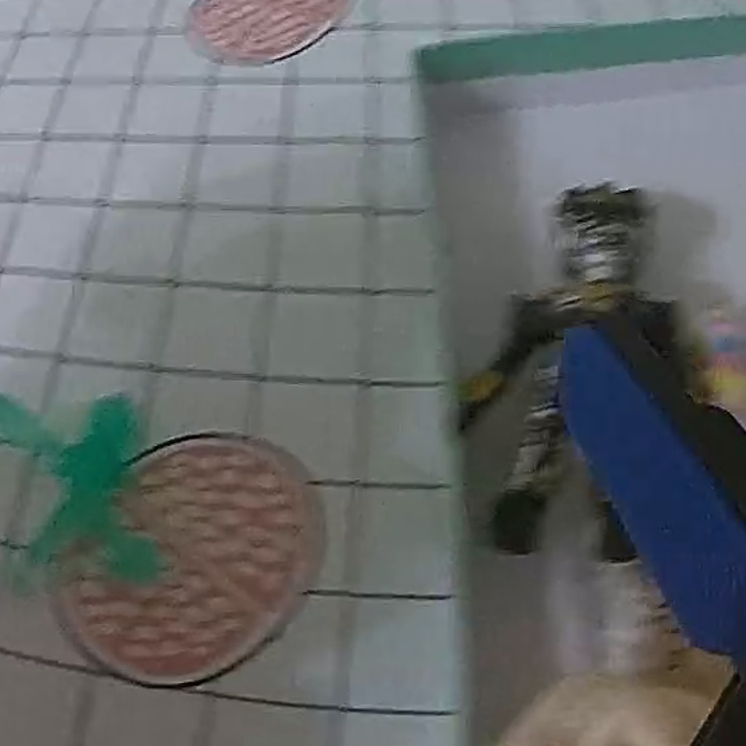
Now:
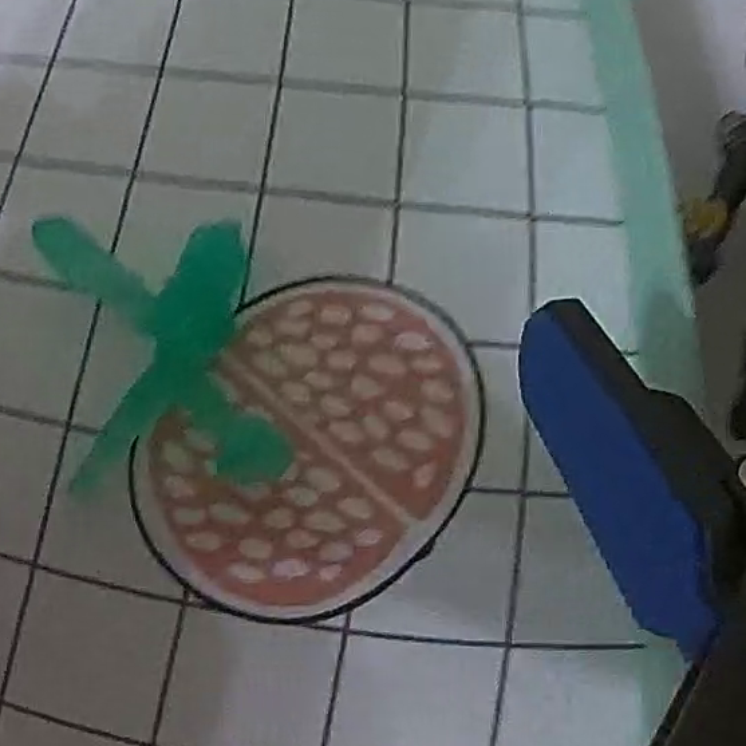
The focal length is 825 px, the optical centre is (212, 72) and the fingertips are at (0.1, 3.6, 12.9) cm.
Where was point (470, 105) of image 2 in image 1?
[325, 295]
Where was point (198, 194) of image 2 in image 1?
[107, 373]
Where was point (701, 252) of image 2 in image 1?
[471, 414]
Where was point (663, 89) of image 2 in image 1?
[460, 282]
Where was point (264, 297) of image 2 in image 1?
[154, 450]
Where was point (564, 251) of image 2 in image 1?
[390, 408]
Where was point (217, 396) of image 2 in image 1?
[116, 523]
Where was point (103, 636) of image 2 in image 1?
[32, 697]
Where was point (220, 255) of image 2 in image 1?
[120, 418]
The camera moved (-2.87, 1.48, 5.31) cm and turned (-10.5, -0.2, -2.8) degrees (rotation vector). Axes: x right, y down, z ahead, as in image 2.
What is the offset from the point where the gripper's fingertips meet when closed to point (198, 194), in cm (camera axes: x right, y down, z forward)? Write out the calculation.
Same point in image 1: (107, 373)
Lens distortion: too large to triangulate
Depth by eye ≈ 17.7 cm
Right of the camera = (x - centre x) * depth / focal length = (198 - 212) * 17.7 / 825 = -0.3 cm
Down from the camera = (y - centre y) * depth / focal length = (194 - 72) * 17.7 / 825 = 2.6 cm
From the fingertips = (right, down, depth) - fingertips = (-0.3, 2.6, 17.7) - (0.1, 3.6, 12.9) = (-0.4, -1.0, 4.8) cm
Would closing now pinch that exact spot? no
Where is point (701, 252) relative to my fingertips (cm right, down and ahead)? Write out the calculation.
Same point in image 1: (471, 414)
Lens distortion: too large to triangulate
Depth by eye ≈ 11.8 cm
Right of the camera ≈ 8.2 cm
Down from the camera ≈ 3.0 cm
From the fingertips = (right, down, depth) - fingertips = (8.2, 3.0, 11.8) - (0.1, 3.6, 12.9) = (8.1, -0.6, -1.1) cm
Would closing now pinch that exact spot? no
